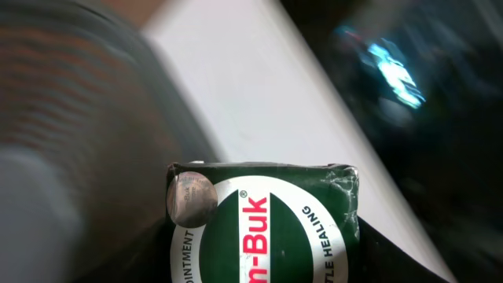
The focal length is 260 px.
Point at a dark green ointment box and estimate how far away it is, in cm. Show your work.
Pixel: (278, 236)
Opposite edges: (167, 222), (357, 222)
Size in the image = 357 − 167 = 190 px
Real size ≈ 5.8 cm
Depth = focal length × real size / size in the image = 260 × 5.8 / 190 = 7.9 cm
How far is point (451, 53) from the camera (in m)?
0.547
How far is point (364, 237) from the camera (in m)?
0.075
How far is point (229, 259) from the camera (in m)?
0.077
